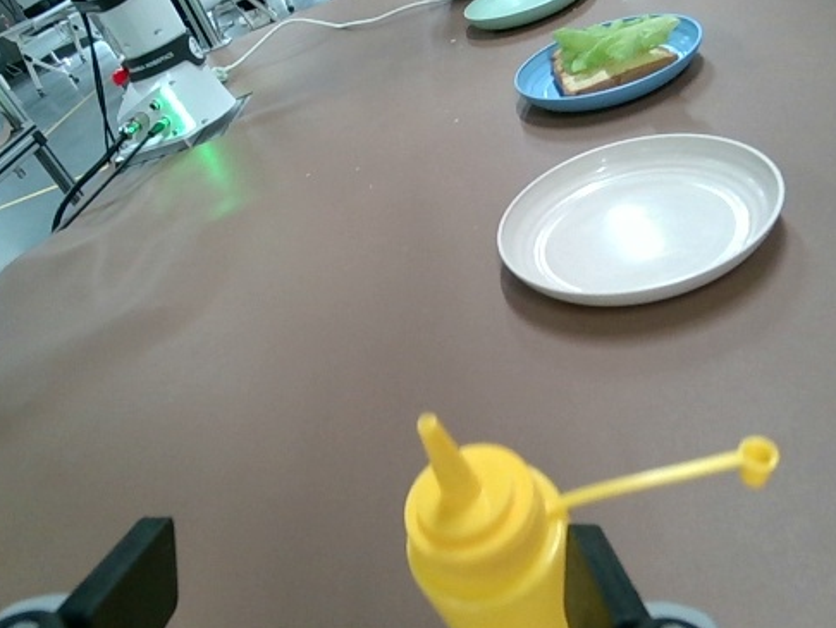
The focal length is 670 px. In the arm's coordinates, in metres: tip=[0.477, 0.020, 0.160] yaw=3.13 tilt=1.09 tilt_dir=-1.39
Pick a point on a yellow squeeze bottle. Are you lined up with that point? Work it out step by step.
Yellow squeeze bottle: pixel (492, 566)
Where the gripper would land if lowered vertically: (418, 594)
Gap right in the picture ~ 0.023 m
Gap up in the picture ~ -0.002 m
Picture right, in the arm's axes = (cos(yaw), sin(yaw)) = (cos(3.13), sin(3.13)) = (-1.000, 0.012)
Picture up, in the arm's axes = (-sin(yaw), cos(yaw)) = (-0.012, -1.000)
Move = gap right * picture right + gap up * picture up = 0.023 * (-1.000, 0.012) + (-0.002) * (-0.012, -1.000) = (-0.023, 0.002) m
Goal = tip + move = (0.477, 0.020) + (-0.023, 0.002) = (0.454, 0.022) m
Distance to move = sqrt((-0.023)**2 + 0.002**2) = 0.023 m
Lined up (within 0.02 m)? 0.023 >= 0.02, so no
